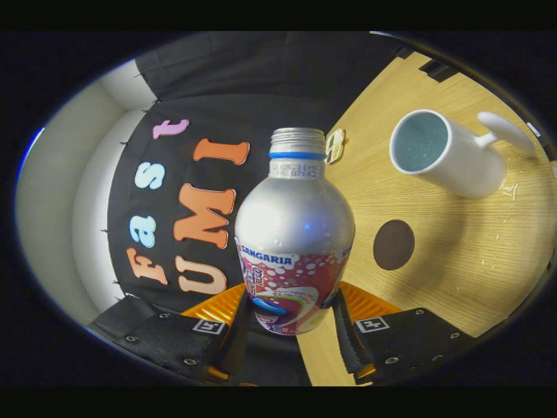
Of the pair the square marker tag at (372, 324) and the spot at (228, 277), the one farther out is the spot at (228, 277).
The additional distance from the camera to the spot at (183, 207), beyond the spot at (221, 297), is 75.2 centimetres.
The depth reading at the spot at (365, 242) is 32.2 centimetres.
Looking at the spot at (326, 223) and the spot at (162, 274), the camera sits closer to the spot at (326, 223).
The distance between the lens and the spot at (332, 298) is 11.1 centimetres.
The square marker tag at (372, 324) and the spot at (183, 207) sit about 95.2 centimetres from each other.
